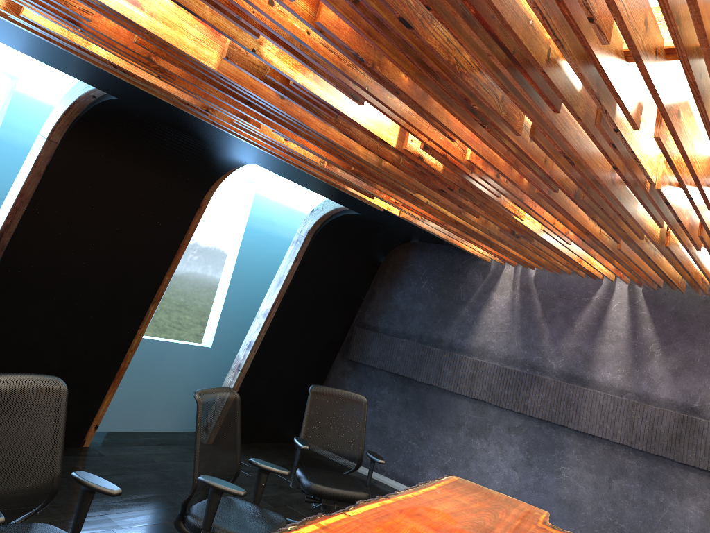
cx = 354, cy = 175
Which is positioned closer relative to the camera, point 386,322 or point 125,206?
point 125,206

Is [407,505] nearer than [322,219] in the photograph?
Yes

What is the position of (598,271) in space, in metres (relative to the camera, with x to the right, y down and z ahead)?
(2.49, 0.98, 6.22)

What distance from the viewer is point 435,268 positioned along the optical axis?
813 centimetres

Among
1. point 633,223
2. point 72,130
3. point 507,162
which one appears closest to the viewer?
point 507,162

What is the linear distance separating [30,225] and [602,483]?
19.7ft

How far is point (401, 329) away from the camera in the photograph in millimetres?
8135

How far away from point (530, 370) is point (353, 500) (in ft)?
9.95

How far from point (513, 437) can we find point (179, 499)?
3.66 m

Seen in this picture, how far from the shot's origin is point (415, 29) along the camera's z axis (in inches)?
86.5

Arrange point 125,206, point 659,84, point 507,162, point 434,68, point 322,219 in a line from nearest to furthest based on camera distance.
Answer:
point 659,84 → point 434,68 → point 507,162 → point 125,206 → point 322,219

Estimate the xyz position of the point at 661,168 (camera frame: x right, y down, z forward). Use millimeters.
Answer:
(1645, -37, 3267)

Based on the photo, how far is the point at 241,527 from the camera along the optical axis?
3.49 m

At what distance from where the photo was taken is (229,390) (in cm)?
411

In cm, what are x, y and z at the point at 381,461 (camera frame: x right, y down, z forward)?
(21, 235, 500)

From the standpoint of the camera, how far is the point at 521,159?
3338 millimetres

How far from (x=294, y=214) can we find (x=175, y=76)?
5.63 meters

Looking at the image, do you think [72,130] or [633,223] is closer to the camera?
[633,223]

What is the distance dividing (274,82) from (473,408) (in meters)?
5.51

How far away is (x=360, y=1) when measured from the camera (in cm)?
208

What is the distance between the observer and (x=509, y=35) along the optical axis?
217 centimetres

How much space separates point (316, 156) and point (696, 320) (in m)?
4.40

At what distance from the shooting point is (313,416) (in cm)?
526
